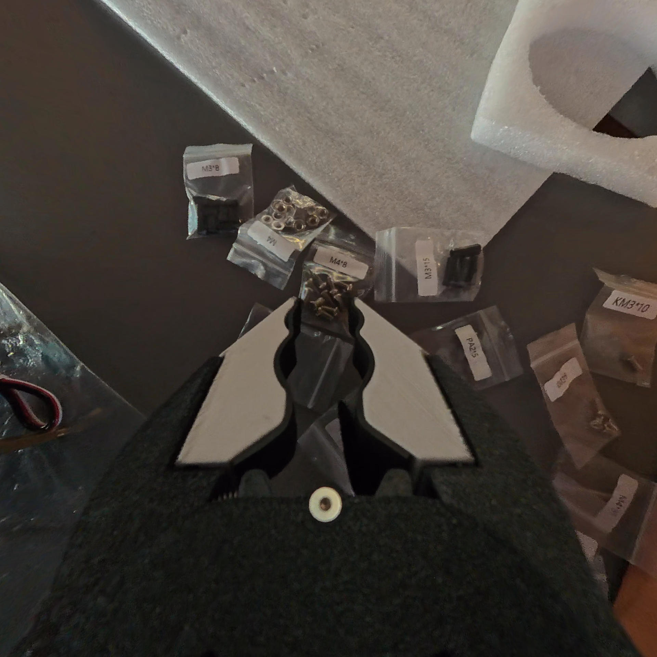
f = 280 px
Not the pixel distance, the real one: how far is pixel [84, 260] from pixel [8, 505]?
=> 131 mm.
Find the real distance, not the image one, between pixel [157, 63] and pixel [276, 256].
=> 153 mm.
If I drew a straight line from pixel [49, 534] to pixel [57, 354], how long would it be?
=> 90 mm.
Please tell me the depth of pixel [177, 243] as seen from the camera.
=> 160 mm.
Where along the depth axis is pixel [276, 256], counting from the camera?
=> 155 mm.
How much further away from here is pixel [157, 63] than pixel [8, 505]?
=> 37 mm.
